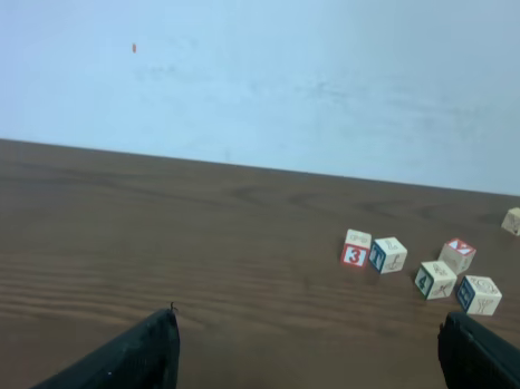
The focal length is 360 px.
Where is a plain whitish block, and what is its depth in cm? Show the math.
Position in the image: (435, 280)
Edge pixels: (420, 266), (449, 294)
Size in pixels = √((449 − 420)² + (294 − 266)²) = 40 px
Actual size ≈ 4.3 cm
Depth = focal length × actual size / size in pixels = 360 × 4.3 / 40 = 38.7 cm
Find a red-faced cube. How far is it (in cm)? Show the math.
Position in the image: (356, 249)
Edge pixels: (352, 265), (360, 232)
Size in pixels = √((360 − 352)² + (265 − 232)²) = 34 px
Actual size ≈ 3.8 cm
Depth = focal length × actual size / size in pixels = 360 × 3.8 / 34 = 40.2 cm
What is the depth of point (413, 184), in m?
0.643
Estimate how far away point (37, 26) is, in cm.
48.5
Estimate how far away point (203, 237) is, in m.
0.422
